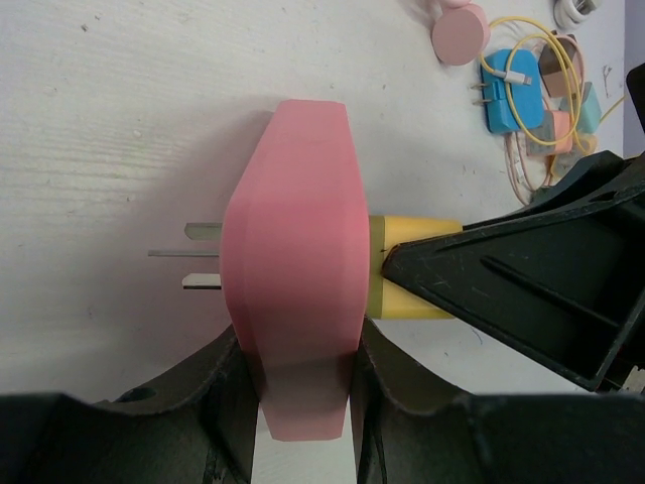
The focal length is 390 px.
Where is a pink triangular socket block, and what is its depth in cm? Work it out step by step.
Location: (294, 269)
Opposite edges: (221, 270), (368, 270)
Size in pixels = 368 - 221 = 147 px
True size: about 2.9 cm
Distance = focal length * true size / size in pixels = 390 * 2.9 / 147 = 7.7 cm
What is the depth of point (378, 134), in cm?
24.1
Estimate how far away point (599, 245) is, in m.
0.141
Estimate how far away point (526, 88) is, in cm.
32.1
